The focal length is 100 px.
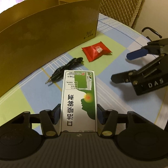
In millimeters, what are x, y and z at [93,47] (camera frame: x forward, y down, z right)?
(218, -88, 24)

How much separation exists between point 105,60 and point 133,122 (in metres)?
0.18

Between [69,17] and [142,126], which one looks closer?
[142,126]

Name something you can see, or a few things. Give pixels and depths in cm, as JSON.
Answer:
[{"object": "green-and-white carton", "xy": [79, 99], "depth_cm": 16.4}]

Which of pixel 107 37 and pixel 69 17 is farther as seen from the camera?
pixel 107 37

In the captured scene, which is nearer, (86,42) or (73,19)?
(73,19)

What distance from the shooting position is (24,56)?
0.15m

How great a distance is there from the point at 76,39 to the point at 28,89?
0.17 m

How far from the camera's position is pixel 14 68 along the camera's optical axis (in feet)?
0.49

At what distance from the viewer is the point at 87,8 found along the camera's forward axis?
160 millimetres

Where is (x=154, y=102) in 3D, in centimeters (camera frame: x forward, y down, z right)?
(17.8, 4.5, 16.6)

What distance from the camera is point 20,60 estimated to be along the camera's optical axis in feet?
0.49

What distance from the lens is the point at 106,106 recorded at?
0.567 feet

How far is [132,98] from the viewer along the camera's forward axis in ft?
0.60

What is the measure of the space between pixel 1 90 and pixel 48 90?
0.12 meters

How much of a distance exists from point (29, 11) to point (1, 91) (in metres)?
0.28

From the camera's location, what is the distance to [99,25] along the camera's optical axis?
0.31 meters

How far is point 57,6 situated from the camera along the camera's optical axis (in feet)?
0.39
